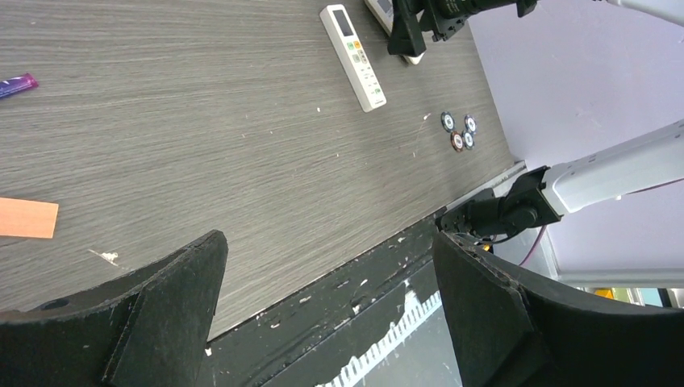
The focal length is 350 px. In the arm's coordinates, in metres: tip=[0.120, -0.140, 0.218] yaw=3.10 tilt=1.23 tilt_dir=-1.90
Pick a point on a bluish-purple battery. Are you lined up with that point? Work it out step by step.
Bluish-purple battery: at (20, 84)
Spot straight below the gripper: (186, 262)
Gap right in the picture ≈ -0.132 m
Gap up in the picture ≈ 0.121 m
Picture right, in the arm's axes = (cos(yaw), sin(yaw)) = (cos(3.10), sin(3.10)) = (-0.999, 0.042)
Picture up, in the arm's axes = (-sin(yaw), cos(yaw)) = (-0.042, -0.999)
Move = gap right × picture right + gap up × picture up = -0.132 × (-0.999, 0.042) + 0.121 × (-0.042, -0.999) = (0.127, -0.126) m
Target = tip + move = (0.120, -0.140) + (0.127, -0.126) = (0.247, -0.266) m
Length of the move = √(0.127² + (-0.126)²) = 0.179 m
Lined up (within 0.02 m)? 0.179 ≥ 0.02, so no
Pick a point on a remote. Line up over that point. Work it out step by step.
Remote: at (340, 30)
Spot straight below the gripper: (186, 262)
Gap right in the picture ≈ 0.158 m
Gap up in the picture ≈ 0.314 m
Picture right, in the arm's axes = (cos(yaw), sin(yaw)) = (cos(3.10), sin(3.10)) = (-0.999, 0.042)
Picture up, in the arm's axes = (-sin(yaw), cos(yaw)) = (-0.042, -0.999)
Move = gap right × picture right + gap up × picture up = 0.158 × (-0.999, 0.042) + 0.314 × (-0.042, -0.999) = (-0.171, -0.307) m
Target = tip + move = (0.120, -0.140) + (-0.171, -0.307) = (-0.051, -0.447) m
Length of the move = √((-0.171)² + (-0.307)²) = 0.351 m
Lined up to begin with (within 0.02 m)? 0.351 ≥ 0.02, so no
